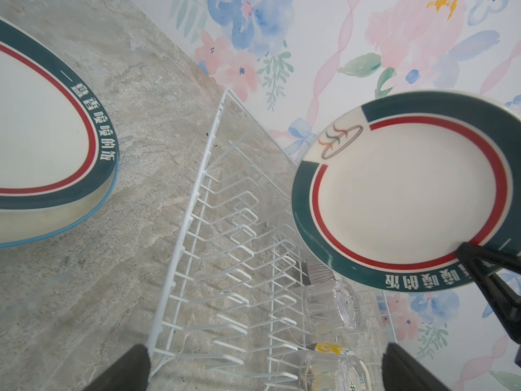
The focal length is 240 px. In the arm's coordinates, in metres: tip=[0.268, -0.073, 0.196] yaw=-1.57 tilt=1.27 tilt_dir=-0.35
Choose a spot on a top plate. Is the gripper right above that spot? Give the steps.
Top plate: pixel (428, 172)
Going straight down, the gripper lands at: (94, 388)
Error right in the picture ≈ 0.134 m
Error up in the picture ≈ 0.145 m
Picture right, in the arm's axes = (cos(yaw), sin(yaw)) = (cos(-1.57), sin(-1.57)) = (0.001, -1.000)
Picture up, in the arm's axes = (-sin(yaw), cos(yaw)) = (1.000, 0.001)
Move = error right * picture right + error up * picture up = 0.134 * (0.001, -1.000) + 0.145 * (1.000, 0.001) = (0.145, -0.134) m
New position = tip + move = (0.268, -0.073) + (0.145, -0.134) = (0.413, -0.207) m
Distance to move = sqrt(0.145^2 + (-0.134)^2) = 0.197 m
Lined up (within 0.02 m)? 0.197 >= 0.02, so no
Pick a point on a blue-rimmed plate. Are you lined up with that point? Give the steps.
Blue-rimmed plate: pixel (22, 137)
Going straight down, the gripper lands at: (94, 388)
Error right in the picture ≈ -0.125 m
Error up in the picture ≈ 0.162 m
Picture right, in the arm's axes = (cos(yaw), sin(yaw)) = (cos(-1.57), sin(-1.57)) = (0.001, -1.000)
Picture up, in the arm's axes = (-sin(yaw), cos(yaw)) = (1.000, 0.001)
Move = error right * picture right + error up * picture up = -0.125 * (0.001, -1.000) + 0.162 * (1.000, 0.001) = (0.162, 0.125) m
New position = tip + move = (0.268, -0.073) + (0.162, 0.125) = (0.430, 0.052) m
Distance to move = sqrt(0.162^2 + 0.125^2) = 0.205 m
Lined up (within 0.02 m)? 0.205 >= 0.02, so no
